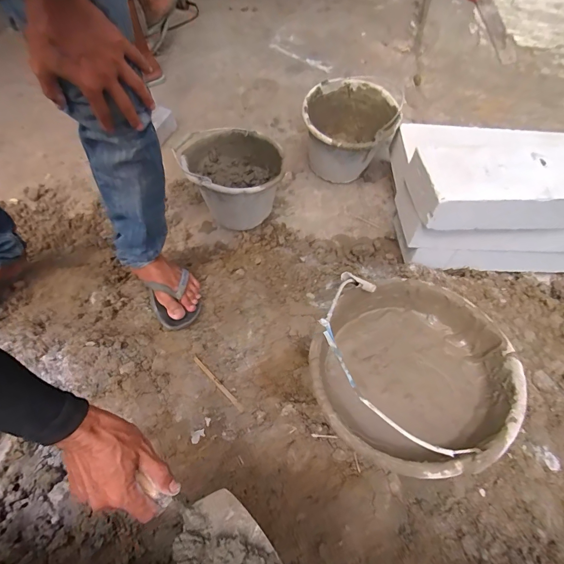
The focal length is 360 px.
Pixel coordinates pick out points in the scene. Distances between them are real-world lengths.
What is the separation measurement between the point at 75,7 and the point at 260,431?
0.644 m

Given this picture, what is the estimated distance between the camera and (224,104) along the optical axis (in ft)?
4.268

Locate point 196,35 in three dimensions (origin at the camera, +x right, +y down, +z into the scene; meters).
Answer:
(-0.354, -1.006, 1.434)

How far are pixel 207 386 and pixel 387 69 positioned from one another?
1.319 meters

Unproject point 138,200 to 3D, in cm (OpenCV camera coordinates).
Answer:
(-26.8, -15.0, 64.7)

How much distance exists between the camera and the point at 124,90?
47.1 centimetres

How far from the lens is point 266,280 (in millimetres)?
891

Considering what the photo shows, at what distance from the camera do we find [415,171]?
0.878m

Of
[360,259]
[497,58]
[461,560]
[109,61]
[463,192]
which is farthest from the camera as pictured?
[497,58]

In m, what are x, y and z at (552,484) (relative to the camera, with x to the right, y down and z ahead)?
(0.440, 0.333, 0.606)

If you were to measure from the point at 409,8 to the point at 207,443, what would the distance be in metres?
1.800

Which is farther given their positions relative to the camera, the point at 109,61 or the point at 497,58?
the point at 497,58

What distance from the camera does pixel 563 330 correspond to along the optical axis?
0.801m

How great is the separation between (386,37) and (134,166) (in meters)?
1.343

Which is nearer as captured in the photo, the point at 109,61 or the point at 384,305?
the point at 109,61

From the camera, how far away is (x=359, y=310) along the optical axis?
58.9cm

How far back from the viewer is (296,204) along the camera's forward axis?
1.104m

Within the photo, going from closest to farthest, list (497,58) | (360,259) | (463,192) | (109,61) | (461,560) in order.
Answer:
(109,61), (461,560), (463,192), (360,259), (497,58)

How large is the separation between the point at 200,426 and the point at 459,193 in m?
0.700

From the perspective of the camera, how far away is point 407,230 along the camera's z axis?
3.038 ft

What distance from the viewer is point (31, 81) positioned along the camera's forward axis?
1255 millimetres

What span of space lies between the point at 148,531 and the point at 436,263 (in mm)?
874

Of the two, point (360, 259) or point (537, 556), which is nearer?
point (537, 556)
